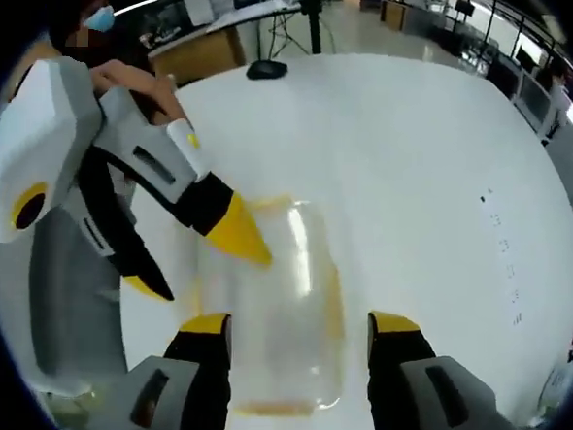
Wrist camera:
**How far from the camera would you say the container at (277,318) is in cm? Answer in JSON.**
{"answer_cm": 19.8}

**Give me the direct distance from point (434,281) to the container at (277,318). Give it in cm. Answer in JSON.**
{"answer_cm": 18.5}

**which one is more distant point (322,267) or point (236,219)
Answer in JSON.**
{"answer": "point (322,267)"}

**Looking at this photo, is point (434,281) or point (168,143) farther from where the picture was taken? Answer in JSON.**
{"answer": "point (434,281)"}

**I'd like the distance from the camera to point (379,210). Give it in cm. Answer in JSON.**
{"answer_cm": 23.2}

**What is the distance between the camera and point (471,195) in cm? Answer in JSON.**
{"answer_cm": 21.7}

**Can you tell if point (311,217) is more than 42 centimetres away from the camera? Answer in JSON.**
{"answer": false}

